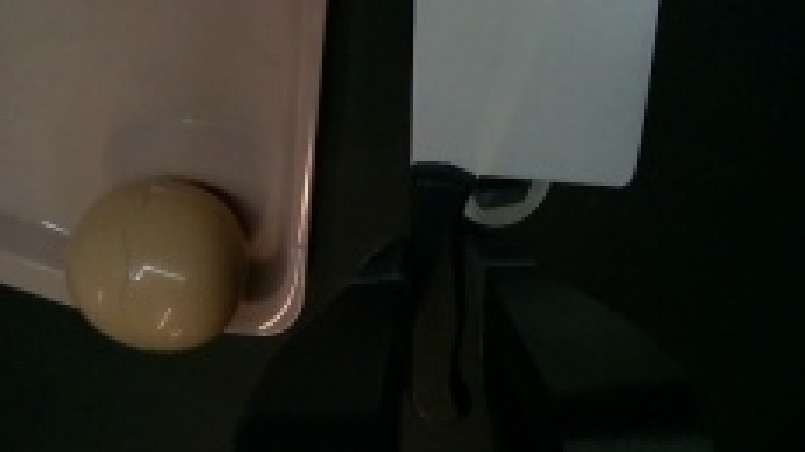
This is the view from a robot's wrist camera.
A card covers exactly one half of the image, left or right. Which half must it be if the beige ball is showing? Right
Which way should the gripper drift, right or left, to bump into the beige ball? Left
